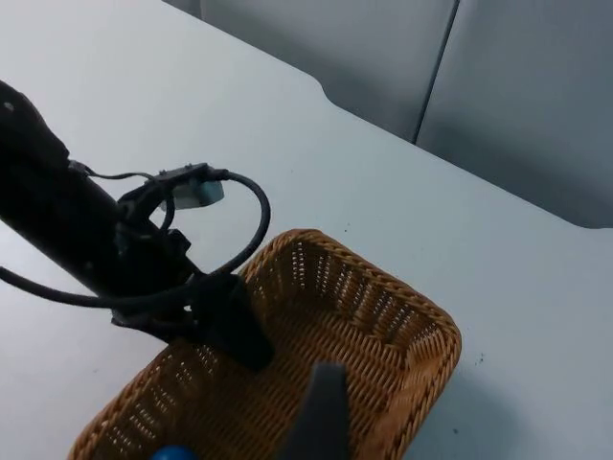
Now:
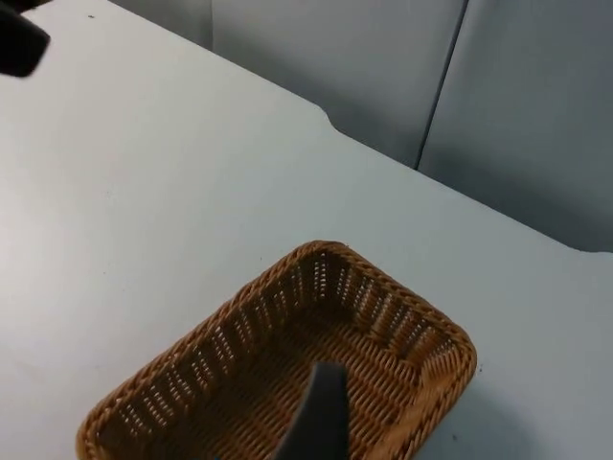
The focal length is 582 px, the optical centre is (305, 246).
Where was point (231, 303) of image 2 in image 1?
hidden
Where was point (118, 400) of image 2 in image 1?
[104, 423]
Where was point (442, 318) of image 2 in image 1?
[426, 302]
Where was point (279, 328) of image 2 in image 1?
[262, 324]
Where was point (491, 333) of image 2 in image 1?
[475, 308]
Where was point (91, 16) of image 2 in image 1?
out of view
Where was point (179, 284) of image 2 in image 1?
hidden
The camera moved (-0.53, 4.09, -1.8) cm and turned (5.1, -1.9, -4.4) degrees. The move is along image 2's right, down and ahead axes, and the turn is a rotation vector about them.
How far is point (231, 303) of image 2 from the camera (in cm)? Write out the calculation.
In image 1: hidden, so can't triangulate
Depth by eye ≈ 51.7 cm
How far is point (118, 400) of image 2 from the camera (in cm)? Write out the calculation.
In image 1: (104, 423)
Lens distortion: small
With the camera's turn undone = (104, 423) rotated by (-5.1, 1.9, 4.4) degrees = (104, 463)
Disparity in y = 463 − 400 = 63 px
Pixels from centre = 463 − 246 = 217 px
Depth = (focal length × move down − pixels from centre × move ahead) ÷ disparity = (582 × 4.09 − 217 × (-1.8)) ÷ 63 = (2380.38 − (-390.6)) ÷ 63 = 2770.98 ÷ 63 = 44.0 cm
